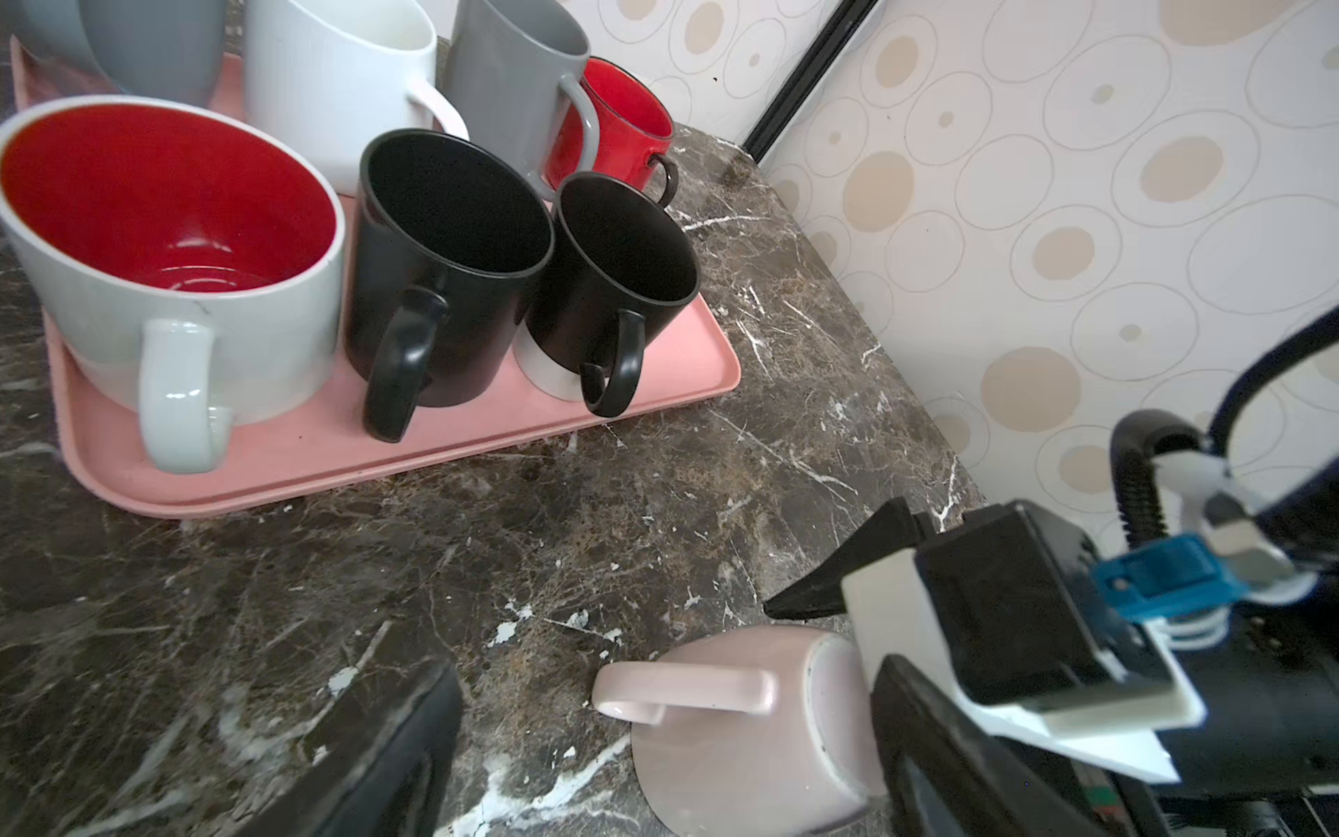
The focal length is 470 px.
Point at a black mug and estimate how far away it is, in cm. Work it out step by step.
Pixel: (420, 341)
Edges: (353, 281), (531, 296)
Size in the image = √((531 − 353)² + (296 − 281)²) = 179 px
Physical size ≈ 7.4 cm
Depth = focal length × physical size / size in the image = 470 × 7.4 / 179 = 19.4 cm
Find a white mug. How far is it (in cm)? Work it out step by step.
Pixel: (337, 59)
Edges: (245, 97), (444, 97)
Size in the image = 444 − 245 = 199 px
Physical size ≈ 10.2 cm
Depth = focal length × physical size / size in the image = 470 × 10.2 / 199 = 24.1 cm
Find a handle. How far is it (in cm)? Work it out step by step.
Pixel: (183, 428)
Edges: (185, 321), (185, 473)
Size in the image = 473 − 321 = 152 px
Physical size ≈ 4.6 cm
Depth = focal length × physical size / size in the image = 470 × 4.6 / 152 = 14.2 cm
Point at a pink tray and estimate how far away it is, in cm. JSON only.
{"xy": [295, 455], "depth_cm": 20.5}
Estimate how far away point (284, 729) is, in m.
0.166
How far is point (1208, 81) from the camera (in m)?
0.466
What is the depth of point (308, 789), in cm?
6.3
